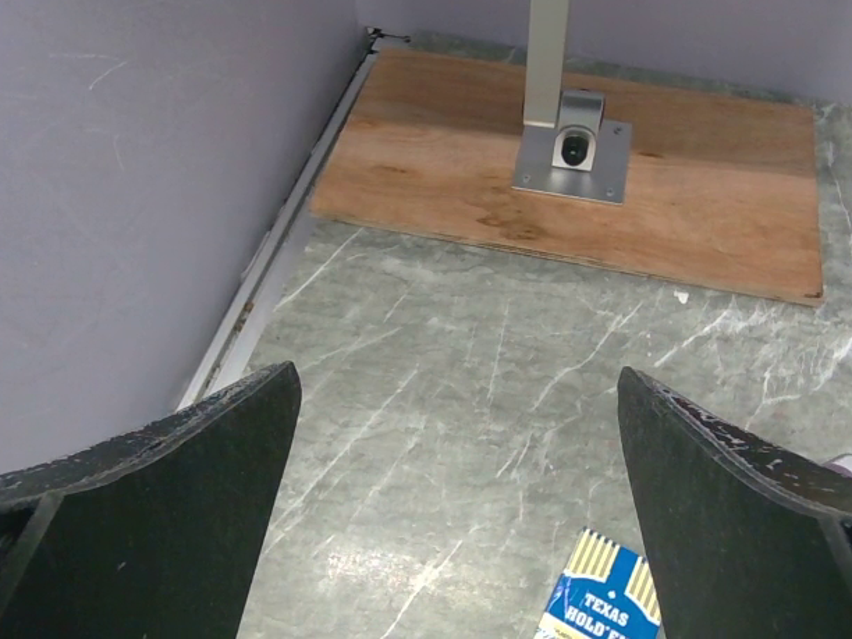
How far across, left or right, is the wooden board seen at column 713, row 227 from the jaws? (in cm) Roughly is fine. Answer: Just about 20 centimetres right.
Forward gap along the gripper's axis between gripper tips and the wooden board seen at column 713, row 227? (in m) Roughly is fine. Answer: About 0.30 metres.
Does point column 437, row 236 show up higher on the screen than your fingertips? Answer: Yes.
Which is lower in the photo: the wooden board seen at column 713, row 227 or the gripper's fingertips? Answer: The gripper's fingertips are lower in the photo.
